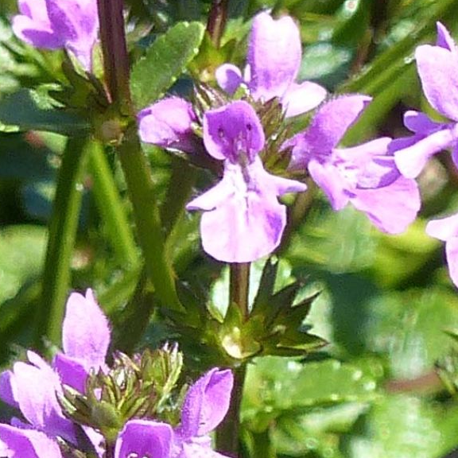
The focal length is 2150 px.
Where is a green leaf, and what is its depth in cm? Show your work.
Pixel: (303, 386)
Endpoints: (244, 390), (374, 378)
Apparent size = √((374 - 244)² + (390 - 378)²) = 131 px
Actual size ≈ 1.6 cm
Depth = focal length × actual size / apparent size = 2150 × 1.6 / 131 = 26.3 cm
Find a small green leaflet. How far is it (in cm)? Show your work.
Pixel: (164, 62)
Endpoints: (133, 103), (198, 21)
Apparent size = √((198 - 133)² + (103 - 21)²) = 105 px
Actual size ≈ 1.0 cm
Depth = focal length × actual size / apparent size = 2150 × 1.0 / 105 = 20.5 cm
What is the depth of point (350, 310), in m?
0.319
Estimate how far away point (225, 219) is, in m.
0.203
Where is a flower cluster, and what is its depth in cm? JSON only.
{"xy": [102, 454], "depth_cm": 20.0}
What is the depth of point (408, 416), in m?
0.302
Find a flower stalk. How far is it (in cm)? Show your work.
Pixel: (63, 236)
Endpoints: (48, 339), (75, 138)
Apparent size = √((75 - 48)² + (339 - 138)²) = 203 px
Actual size ≈ 2.5 cm
Depth = focal length × actual size / apparent size = 2150 × 2.5 / 203 = 26.5 cm
